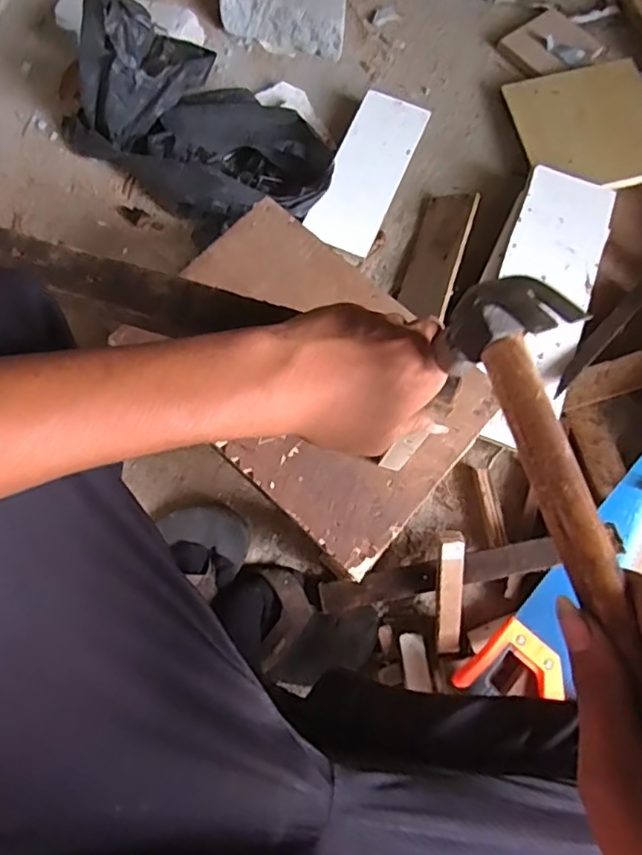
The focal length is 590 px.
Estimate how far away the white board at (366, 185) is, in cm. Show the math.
Edge pixels: (402, 100), (331, 247)
Physical size ~ 23.5 cm
Apparent size = sqrt((402 - 331)**2 + (247 - 100)**2) = 163 px
Distance from the camera = focal length * physical size / apparent size = 590 * 23.5 / 163 = 85.1 cm
